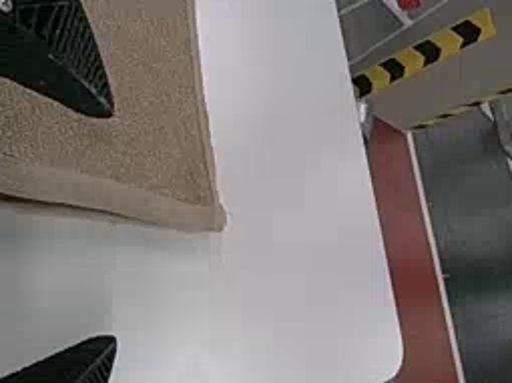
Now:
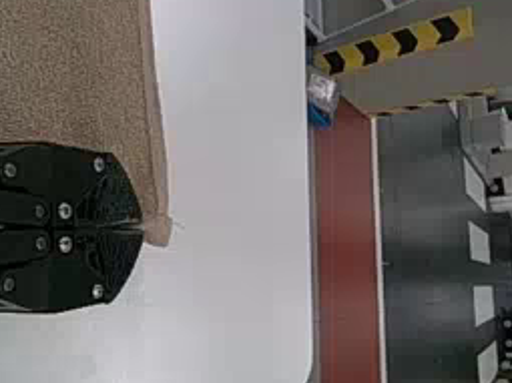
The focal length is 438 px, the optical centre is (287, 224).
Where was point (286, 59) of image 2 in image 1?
[332, 68]
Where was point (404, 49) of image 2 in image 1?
[428, 59]
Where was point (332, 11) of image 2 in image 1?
[354, 43]
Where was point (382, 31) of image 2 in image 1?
[404, 46]
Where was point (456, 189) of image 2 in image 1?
[507, 192]
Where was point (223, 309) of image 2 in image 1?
[317, 297]
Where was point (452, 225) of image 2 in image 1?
[509, 229]
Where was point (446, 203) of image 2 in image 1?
[498, 208]
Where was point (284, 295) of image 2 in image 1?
[368, 284]
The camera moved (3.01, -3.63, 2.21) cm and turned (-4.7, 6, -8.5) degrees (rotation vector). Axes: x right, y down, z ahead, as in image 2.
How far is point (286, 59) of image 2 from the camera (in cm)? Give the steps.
Same point in image 1: (332, 68)
Lens distortion: small
Corrected for the turn = (332, 68) rotated by (4.7, -6, 8.5) degrees = (313, 33)
Shift in x = 313 - 286 = 27 px
Pixels from centre = 313 - 287 = 26 px
Depth = (focal length * move right - pixels from centre * move ahead) / shift = (438 * 3.01 - 26 * 2.21) / 27 = (1318.38 - 57.46) / 27 = 1260.92 / 27 = 46.7 cm
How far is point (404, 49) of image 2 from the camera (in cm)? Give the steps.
Same point in image 1: (428, 59)
Lens distortion: small
Corrected for the turn = (428, 59) rotated by (4.7, -6, 8.5) degrees = (408, 42)
Shift in y = 42 - 49 = -7 px, too small to triangulate
Depth: about 210.3 cm
